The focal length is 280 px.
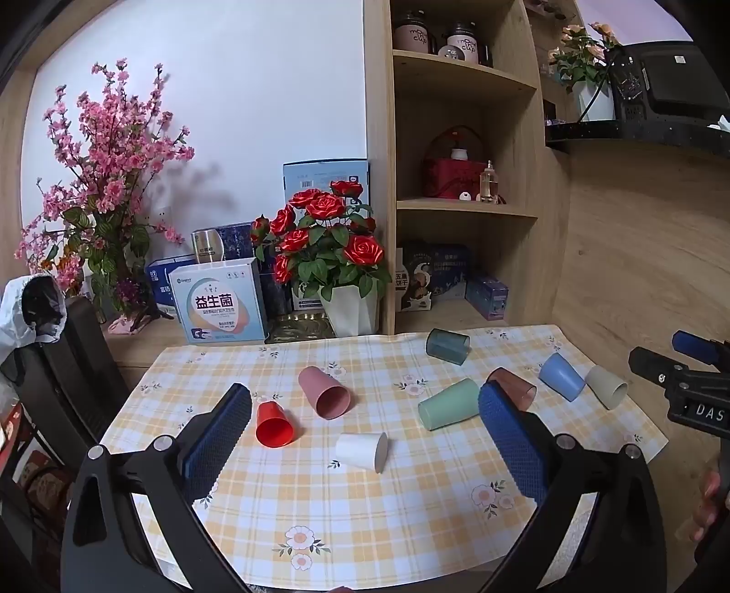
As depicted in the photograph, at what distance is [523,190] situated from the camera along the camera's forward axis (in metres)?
0.687

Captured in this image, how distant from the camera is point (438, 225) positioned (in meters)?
0.992

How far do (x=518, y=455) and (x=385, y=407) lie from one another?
1.559 ft

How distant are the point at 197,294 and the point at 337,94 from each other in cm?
81.1

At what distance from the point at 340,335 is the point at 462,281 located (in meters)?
0.530

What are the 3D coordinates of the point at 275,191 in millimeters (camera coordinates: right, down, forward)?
(-312, -394, 909)

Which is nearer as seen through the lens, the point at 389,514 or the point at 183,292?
the point at 389,514

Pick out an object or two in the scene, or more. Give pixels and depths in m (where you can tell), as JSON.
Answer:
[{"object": "pink blossom branch", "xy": [105, 183]}, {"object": "white pot", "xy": [354, 310], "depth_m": 0.710}, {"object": "checked tablecloth", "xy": [365, 502], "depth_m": 0.332}, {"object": "pink cup", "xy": [325, 392]}]

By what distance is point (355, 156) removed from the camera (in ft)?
2.903

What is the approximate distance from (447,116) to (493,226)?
1.430 feet

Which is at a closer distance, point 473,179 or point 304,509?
point 304,509

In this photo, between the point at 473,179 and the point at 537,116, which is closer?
the point at 537,116

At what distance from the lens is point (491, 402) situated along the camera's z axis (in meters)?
0.097

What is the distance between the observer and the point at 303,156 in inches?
34.20

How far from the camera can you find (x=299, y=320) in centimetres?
91.5

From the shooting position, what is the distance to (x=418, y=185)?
91.0cm

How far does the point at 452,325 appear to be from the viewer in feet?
2.821

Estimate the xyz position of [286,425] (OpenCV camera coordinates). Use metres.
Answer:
(-0.135, 0.217, 0.451)
